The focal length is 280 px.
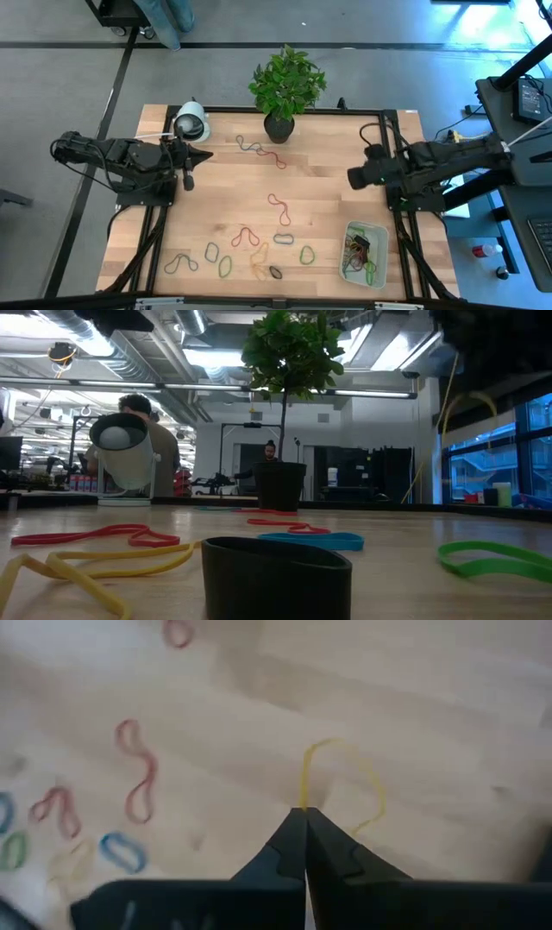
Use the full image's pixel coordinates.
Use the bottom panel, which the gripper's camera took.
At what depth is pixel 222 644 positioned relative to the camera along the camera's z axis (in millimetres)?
309

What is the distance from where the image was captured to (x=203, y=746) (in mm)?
322

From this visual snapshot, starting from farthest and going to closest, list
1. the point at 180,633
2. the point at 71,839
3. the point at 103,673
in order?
the point at 71,839, the point at 103,673, the point at 180,633

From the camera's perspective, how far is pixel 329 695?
27.4 centimetres

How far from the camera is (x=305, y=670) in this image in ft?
0.921

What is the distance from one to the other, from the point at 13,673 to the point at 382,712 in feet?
1.747

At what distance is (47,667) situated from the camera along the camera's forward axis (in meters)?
0.401

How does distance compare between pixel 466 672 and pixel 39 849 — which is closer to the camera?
pixel 466 672

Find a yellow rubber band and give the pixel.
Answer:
(373, 788)

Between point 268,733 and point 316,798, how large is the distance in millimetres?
85

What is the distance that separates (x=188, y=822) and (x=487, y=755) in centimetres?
30.7

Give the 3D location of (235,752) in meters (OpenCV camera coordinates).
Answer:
(-0.043, -0.024, 0.309)

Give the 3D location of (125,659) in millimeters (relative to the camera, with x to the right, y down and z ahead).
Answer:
(-189, -145, 354)

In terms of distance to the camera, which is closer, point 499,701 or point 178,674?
point 499,701

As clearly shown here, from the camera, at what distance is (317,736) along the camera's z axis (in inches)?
11.00

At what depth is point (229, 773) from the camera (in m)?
0.313

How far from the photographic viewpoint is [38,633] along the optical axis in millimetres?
404

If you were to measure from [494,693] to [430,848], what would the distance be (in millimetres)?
142
